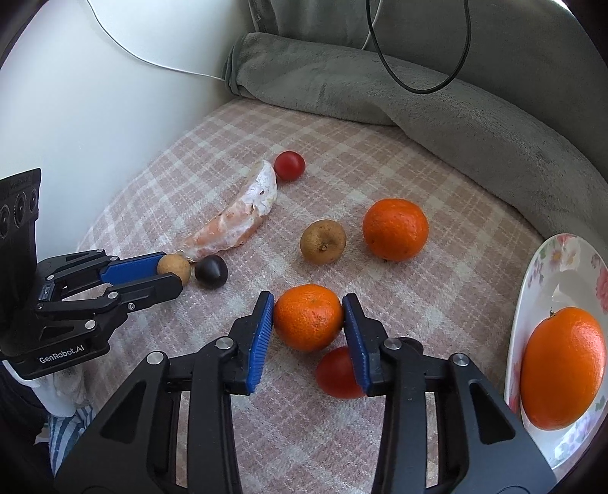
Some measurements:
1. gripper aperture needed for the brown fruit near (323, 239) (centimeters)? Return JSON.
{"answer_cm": 2.8}
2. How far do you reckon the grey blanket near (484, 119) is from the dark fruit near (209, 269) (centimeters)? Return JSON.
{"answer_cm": 23.6}
